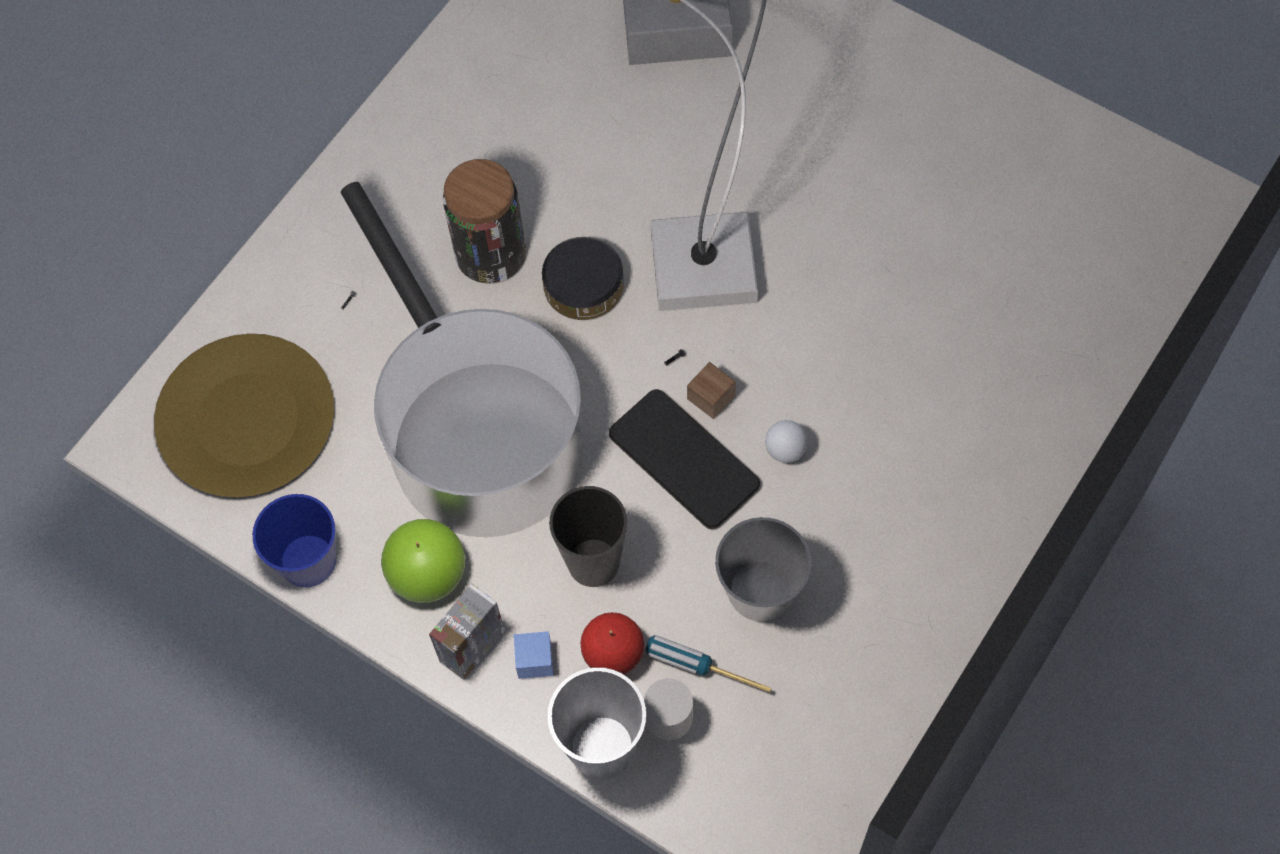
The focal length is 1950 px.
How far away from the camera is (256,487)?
77.26 inches

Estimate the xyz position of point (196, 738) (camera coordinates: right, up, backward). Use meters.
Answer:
(-0.619, -0.434, -2.726)

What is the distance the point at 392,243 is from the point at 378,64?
4.333ft

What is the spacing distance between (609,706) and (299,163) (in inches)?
60.37

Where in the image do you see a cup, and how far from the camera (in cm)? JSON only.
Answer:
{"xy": [597, 721], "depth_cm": 186.5}

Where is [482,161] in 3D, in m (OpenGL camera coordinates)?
(-0.159, 0.268, -1.973)

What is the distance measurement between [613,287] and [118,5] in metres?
1.587

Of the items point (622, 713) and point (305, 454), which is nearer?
point (622, 713)

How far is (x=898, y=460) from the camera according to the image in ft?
6.476

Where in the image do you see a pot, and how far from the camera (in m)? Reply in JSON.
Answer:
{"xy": [473, 407], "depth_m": 2.006}

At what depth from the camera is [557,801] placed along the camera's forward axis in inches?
105.35

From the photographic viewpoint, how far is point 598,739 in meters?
1.858

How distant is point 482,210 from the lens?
6.396 feet

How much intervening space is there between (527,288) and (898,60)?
49.5 centimetres

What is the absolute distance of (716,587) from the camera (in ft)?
6.307

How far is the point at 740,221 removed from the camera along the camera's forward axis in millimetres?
2061

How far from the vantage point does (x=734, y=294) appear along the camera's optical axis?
203.0cm

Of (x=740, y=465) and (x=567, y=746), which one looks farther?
(x=740, y=465)
